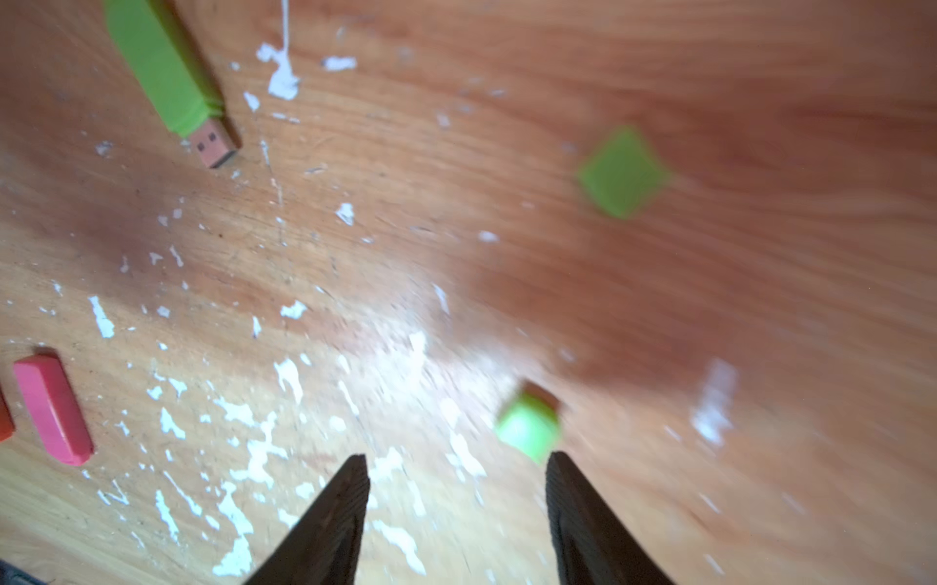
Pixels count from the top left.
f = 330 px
If the robot picked up the green usb drive @ [148, 35] and set it down at the pink cover @ [70, 437], would the object move farther from the camera or closer to the camera?
Answer:
farther
To place the pink cover @ [70, 437] at the green cover @ [622, 173], which direction across the image would it travel, left or right?
Answer:
right
When the green cover @ [622, 173] is moved to the green usb drive @ [148, 35], does it go right or left in the photo?
Answer:
left
